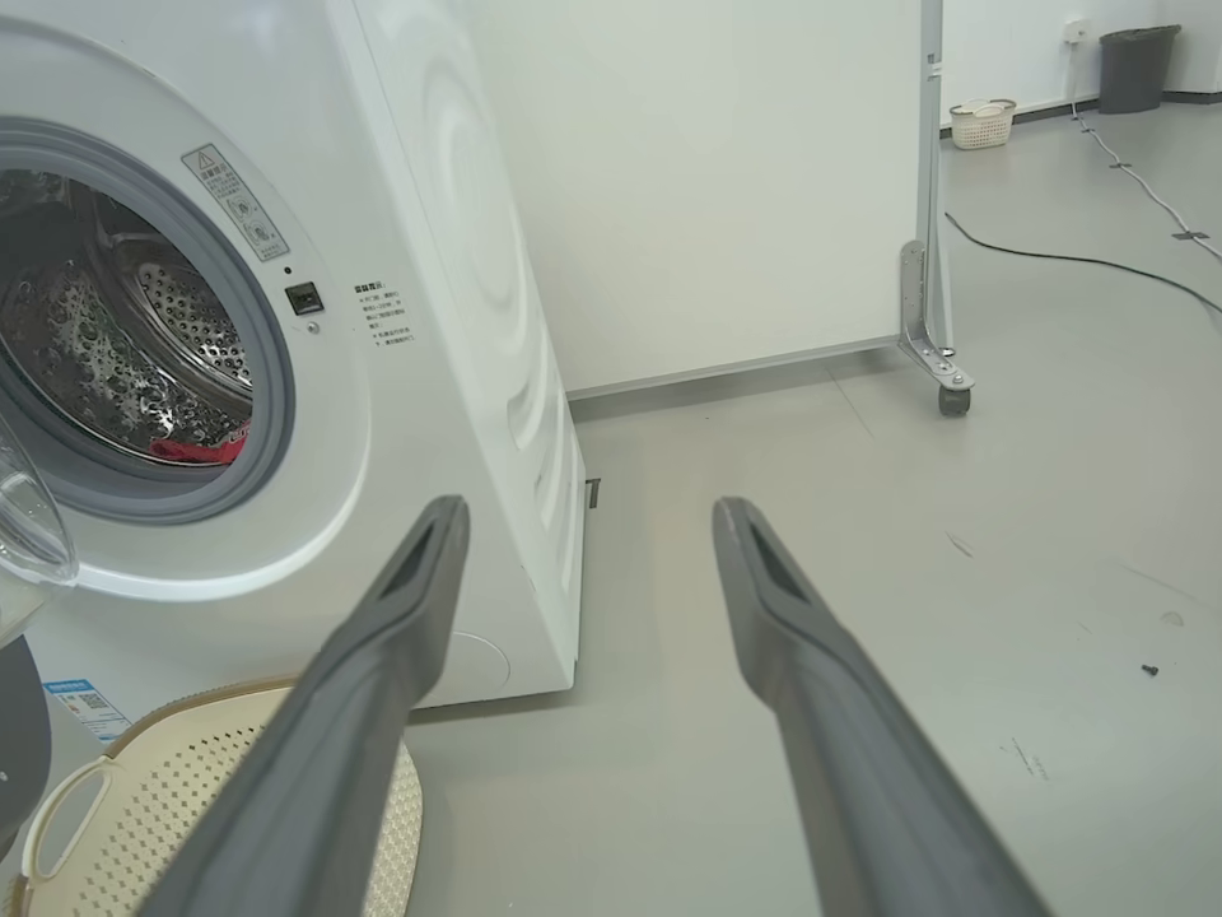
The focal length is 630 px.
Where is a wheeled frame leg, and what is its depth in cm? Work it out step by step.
Position in the image: (929, 354)
Edges: (900, 263), (955, 415)
Size in the image = √((955 - 900)² + (415 - 263)²) = 162 px
True size ≈ 25.6 cm
Distance from the camera = focal length × true size / size in the image = 630 × 25.6 / 162 = 99.6 cm
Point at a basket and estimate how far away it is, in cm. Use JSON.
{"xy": [980, 119], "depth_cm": 212.6}
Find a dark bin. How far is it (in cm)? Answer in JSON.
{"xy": [1139, 46], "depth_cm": 203.5}
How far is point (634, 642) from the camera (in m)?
0.73
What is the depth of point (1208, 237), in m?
1.23
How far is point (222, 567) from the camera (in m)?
0.58
